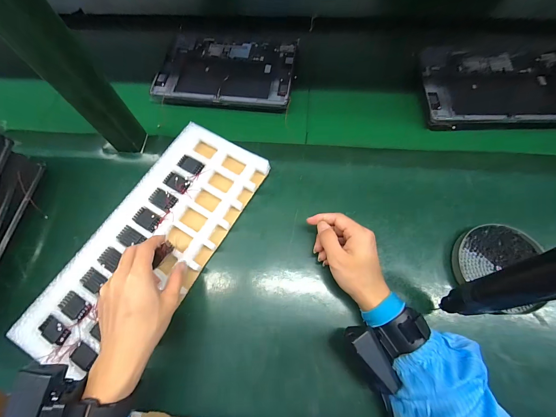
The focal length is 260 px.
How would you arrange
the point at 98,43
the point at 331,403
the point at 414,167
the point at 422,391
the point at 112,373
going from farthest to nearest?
the point at 98,43 > the point at 414,167 > the point at 331,403 > the point at 422,391 > the point at 112,373

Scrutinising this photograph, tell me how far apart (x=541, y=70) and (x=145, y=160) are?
2.319ft

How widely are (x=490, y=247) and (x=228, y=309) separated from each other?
1.200 ft

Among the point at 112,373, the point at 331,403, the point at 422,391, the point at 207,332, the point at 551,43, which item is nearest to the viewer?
the point at 112,373

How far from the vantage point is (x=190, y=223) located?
0.396 meters

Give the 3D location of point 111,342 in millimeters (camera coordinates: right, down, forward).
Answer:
(-159, 128, 248)

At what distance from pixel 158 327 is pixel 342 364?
22.1 cm

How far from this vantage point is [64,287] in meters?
0.347

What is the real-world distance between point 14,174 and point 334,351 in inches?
20.02

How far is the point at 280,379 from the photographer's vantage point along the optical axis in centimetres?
31.5

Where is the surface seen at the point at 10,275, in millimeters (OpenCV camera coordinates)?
(-392, 97, 380)

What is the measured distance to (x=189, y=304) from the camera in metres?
0.354

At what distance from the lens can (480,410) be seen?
24.6 centimetres

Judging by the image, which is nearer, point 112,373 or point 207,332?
point 112,373

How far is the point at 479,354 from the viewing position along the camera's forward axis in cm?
27.1

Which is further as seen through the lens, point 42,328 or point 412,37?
point 412,37

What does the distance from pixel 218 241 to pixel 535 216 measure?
0.480 m

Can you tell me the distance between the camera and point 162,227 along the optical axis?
36.9 cm

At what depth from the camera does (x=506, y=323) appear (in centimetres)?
32.7

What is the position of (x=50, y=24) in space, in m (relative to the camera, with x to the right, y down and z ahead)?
(-0.241, -0.195, 0.274)

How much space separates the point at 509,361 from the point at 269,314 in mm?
300

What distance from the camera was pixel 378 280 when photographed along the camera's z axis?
0.979 feet

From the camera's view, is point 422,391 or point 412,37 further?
point 412,37
